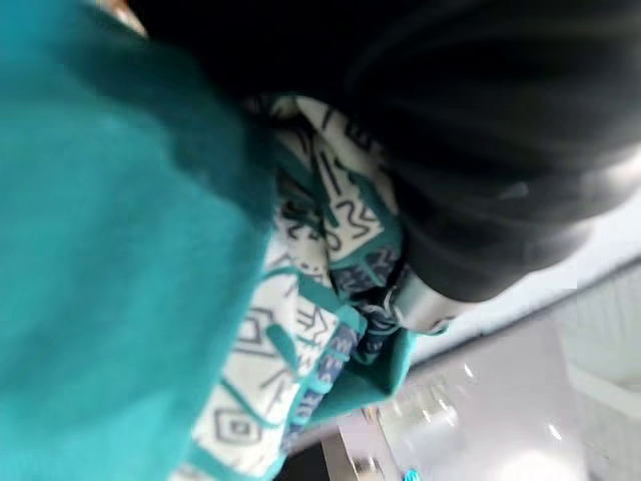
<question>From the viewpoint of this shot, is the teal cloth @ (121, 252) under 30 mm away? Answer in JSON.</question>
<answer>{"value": false}</answer>
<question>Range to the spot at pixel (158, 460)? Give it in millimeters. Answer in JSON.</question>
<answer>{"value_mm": 69}</answer>
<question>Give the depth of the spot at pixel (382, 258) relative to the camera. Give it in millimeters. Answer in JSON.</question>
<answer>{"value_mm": 84}</answer>
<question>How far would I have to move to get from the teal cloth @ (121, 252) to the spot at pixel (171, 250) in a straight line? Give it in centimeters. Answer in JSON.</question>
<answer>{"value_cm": 1.0}</answer>
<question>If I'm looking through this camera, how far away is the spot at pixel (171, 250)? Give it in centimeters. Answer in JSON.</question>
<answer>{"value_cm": 7.1}</answer>
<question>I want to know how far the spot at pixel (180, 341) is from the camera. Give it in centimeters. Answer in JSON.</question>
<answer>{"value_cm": 7.0}</answer>
